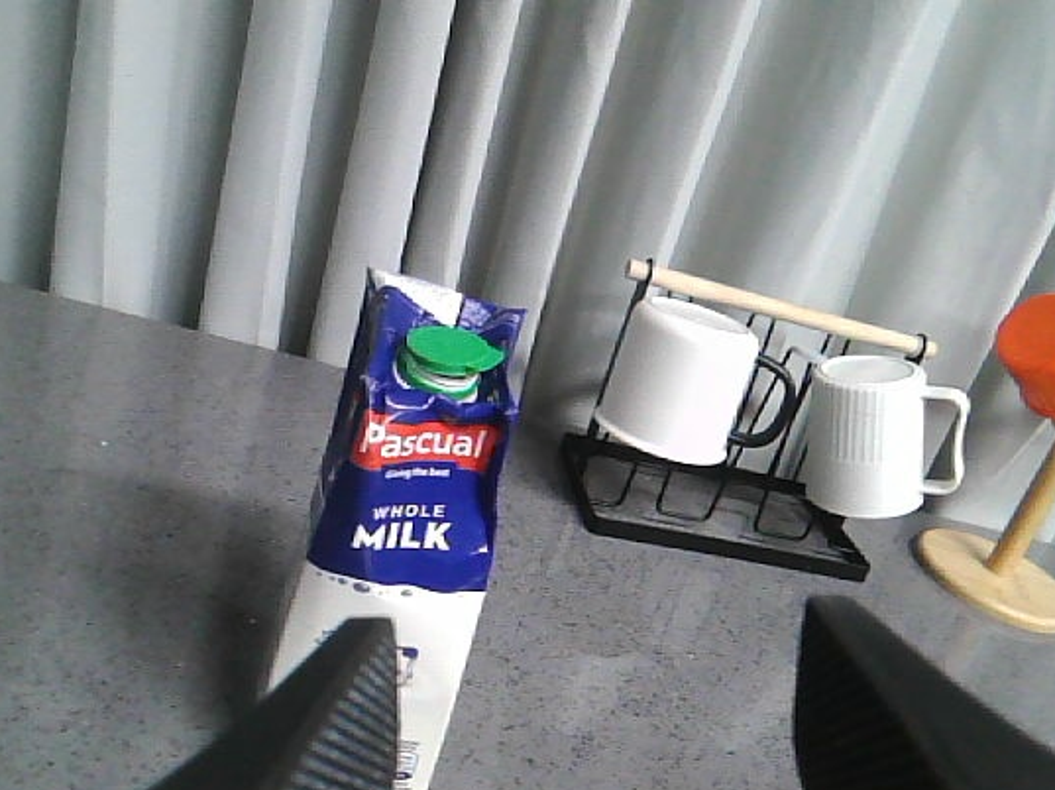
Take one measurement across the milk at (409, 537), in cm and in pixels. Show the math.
Physical size: about 6.8 cm
Opposite edges: (313, 511), (493, 560)
Size in the image = sqrt((493 - 313)^2 + (560 - 511)^2) = 187 px
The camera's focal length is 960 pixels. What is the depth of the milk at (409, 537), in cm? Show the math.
Depth = focal length * physical size / size in the image = 960 * 6.8 / 187 = 34.9 cm
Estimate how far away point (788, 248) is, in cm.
79.9
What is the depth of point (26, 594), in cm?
44.0
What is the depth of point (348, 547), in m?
0.341
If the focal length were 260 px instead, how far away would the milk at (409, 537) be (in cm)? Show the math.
Depth = focal length * physical size / size in the image = 260 * 6.8 / 187 = 9.5 cm
